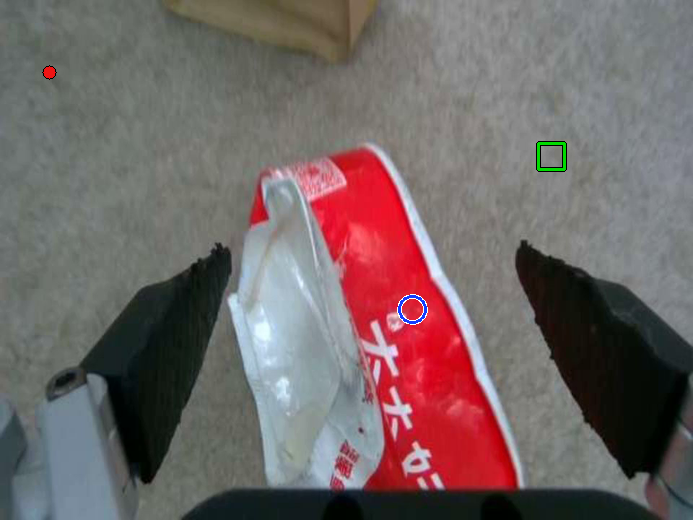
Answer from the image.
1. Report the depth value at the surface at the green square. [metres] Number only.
0.248
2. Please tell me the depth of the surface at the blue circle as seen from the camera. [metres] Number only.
0.168
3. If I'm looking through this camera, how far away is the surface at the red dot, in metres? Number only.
0.222
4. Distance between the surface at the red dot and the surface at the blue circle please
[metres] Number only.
0.251
